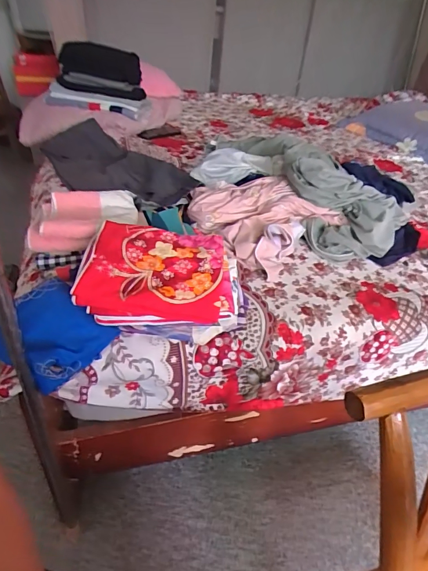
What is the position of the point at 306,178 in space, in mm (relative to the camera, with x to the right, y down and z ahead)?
(210, -242, 852)

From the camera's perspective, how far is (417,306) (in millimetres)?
735

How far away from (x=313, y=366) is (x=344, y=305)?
128 millimetres

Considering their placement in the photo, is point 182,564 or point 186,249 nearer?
point 186,249

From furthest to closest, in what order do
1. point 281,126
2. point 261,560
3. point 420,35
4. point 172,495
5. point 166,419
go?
1. point 420,35
2. point 281,126
3. point 172,495
4. point 261,560
5. point 166,419

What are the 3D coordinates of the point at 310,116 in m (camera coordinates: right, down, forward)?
(0.441, -0.773, 1.720)

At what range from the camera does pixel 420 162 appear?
1.35 metres

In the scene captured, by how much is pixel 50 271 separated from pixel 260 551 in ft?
2.35

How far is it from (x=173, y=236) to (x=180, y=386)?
0.818 ft

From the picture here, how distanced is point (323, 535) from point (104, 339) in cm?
67.5

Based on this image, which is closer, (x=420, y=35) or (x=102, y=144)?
(x=102, y=144)

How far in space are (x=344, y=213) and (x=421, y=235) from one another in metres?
0.23

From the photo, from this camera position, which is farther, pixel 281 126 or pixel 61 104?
pixel 281 126

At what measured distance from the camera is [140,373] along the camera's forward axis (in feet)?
1.94

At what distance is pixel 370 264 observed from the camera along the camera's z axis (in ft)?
2.74

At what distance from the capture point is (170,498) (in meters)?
0.86

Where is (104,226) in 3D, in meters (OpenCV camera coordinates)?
(-0.178, -0.096, 0.613)

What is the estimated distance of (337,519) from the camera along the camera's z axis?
0.86 m

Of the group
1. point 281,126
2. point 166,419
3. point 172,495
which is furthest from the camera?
point 281,126

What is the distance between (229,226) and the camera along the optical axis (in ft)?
2.69

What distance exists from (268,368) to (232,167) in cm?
57.0

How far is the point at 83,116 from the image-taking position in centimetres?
120.5

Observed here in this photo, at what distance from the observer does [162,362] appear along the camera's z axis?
1.966 feet
